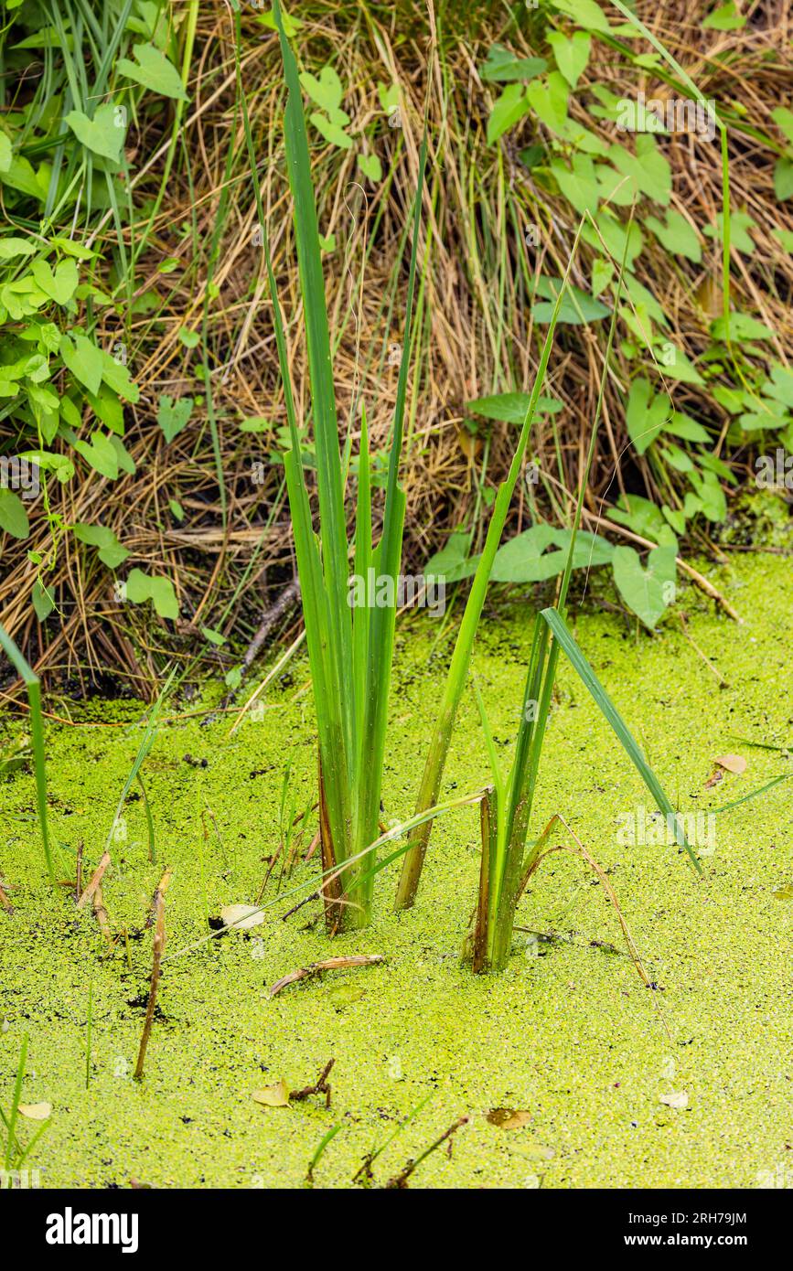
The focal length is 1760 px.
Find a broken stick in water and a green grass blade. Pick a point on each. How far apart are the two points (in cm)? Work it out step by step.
Broken stick in water: pixel (154, 968), depth: about 107.4 cm
Green grass blade: pixel (473, 621), depth: about 109.6 cm
Difference across the image: about 28.9 cm
Depth difference = 109.6 - 107.4 = 2.2 cm
Distance = sqrt(difference across the image^2 + depth difference^2) = sqrt(28.9^2 + 2.2^2) = 29.0 cm
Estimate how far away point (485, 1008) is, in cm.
112.0
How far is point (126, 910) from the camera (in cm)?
121.5
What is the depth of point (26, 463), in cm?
146.7
